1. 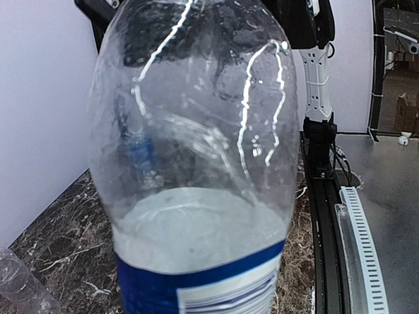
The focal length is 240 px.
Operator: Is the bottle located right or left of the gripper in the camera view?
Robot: left
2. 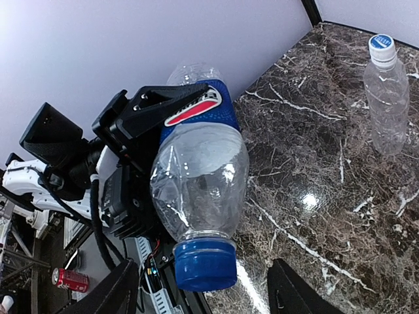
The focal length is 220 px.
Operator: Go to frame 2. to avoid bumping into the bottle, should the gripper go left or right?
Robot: left
